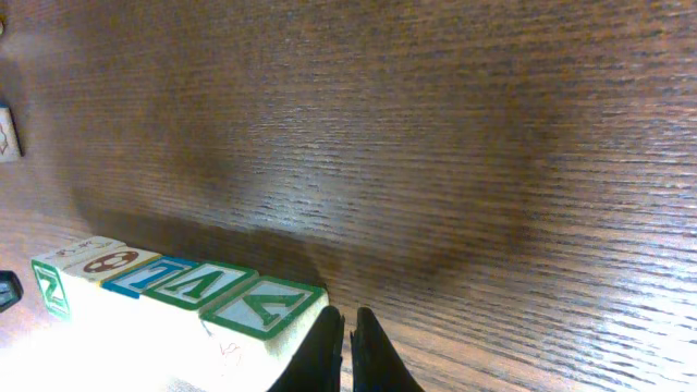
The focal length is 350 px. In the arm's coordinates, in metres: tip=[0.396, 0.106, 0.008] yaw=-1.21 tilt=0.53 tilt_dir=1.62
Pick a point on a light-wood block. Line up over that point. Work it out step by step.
Light-wood block: pixel (257, 325)
Going straight down, the gripper lands at: (370, 297)
Offset right in the image ~ -0.024 m
Offset up in the image ~ -0.003 m
Image right, in the arm's axes = (cos(yaw), sin(yaw)) = (cos(-1.21), sin(-1.21)) = (0.353, -0.936)
Image up, in the arm's axes = (-sin(yaw), cos(yaw)) = (0.936, 0.353)
Move = offset right * image right + offset up * image up = -0.024 * (0.353, -0.936) + (-0.003) * (0.936, 0.353) = (-0.011, 0.021) m
Target = tip + move = (0.396, 0.106) + (-0.011, 0.021) = (0.385, 0.127) m
Length of the move = sqrt((-0.011)**2 + 0.021**2) = 0.024 m
Lined up already (within 0.02 m)? 0.024 >= 0.02, so no
